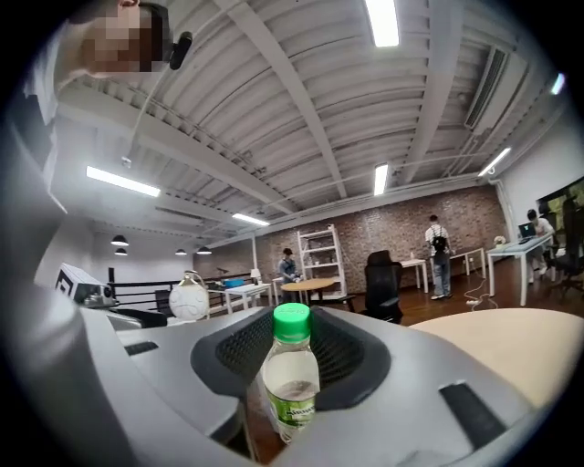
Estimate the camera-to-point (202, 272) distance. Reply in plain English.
The range from the camera to point (202, 272) is 21.1 feet.
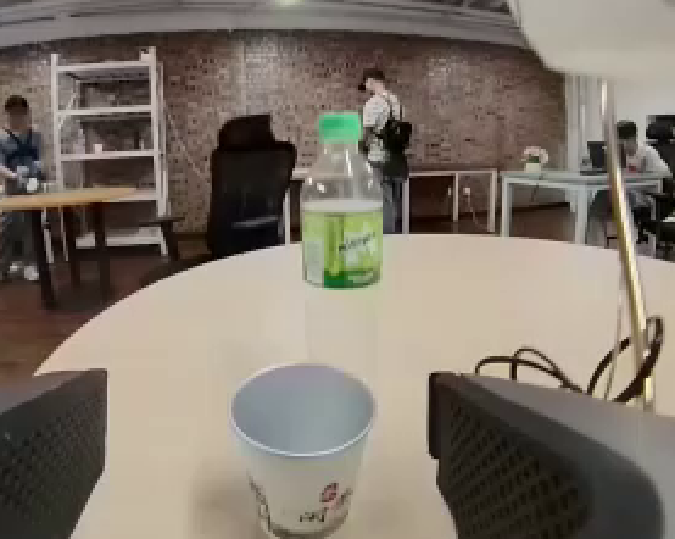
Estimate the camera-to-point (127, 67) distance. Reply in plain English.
The range from the camera to point (127, 67) is 9.0 feet.
